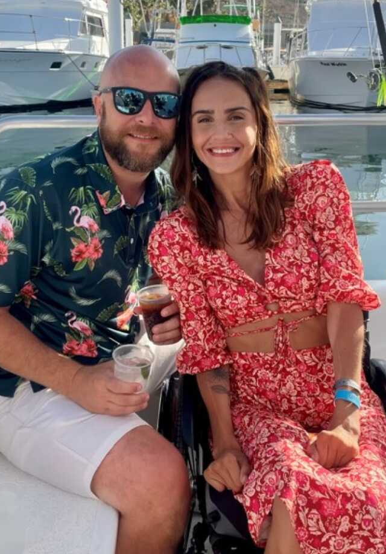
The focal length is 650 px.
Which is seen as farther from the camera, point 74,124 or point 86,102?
point 86,102

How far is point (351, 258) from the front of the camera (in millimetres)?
1698

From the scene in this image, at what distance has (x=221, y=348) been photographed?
1718 millimetres

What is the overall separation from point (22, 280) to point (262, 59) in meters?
17.9

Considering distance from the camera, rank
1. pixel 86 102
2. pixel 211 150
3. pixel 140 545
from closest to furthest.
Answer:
pixel 140 545, pixel 211 150, pixel 86 102

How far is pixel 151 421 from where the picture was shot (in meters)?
2.15

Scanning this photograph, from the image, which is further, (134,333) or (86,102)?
(86,102)

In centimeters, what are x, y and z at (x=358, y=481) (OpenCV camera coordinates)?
(34, 42, 134)

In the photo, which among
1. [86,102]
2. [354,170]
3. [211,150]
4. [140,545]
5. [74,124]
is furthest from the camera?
[86,102]

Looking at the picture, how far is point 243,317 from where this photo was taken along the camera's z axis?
1727 millimetres

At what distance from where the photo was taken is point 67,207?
167 centimetres

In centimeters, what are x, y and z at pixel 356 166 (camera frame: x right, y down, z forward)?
(318, -214, 1265)

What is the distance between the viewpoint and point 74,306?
1731 millimetres

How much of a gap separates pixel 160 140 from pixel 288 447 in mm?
882

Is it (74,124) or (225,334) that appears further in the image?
(74,124)

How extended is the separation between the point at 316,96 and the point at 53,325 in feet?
56.8

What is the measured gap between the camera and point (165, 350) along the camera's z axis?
2.20 metres

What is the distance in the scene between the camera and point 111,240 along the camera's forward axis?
174cm

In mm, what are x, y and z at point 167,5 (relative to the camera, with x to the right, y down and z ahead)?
(-1563, -16567, 39765)

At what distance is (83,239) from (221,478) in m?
0.69

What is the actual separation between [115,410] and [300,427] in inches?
17.9

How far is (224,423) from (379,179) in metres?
10.7

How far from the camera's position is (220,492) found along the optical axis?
150 cm
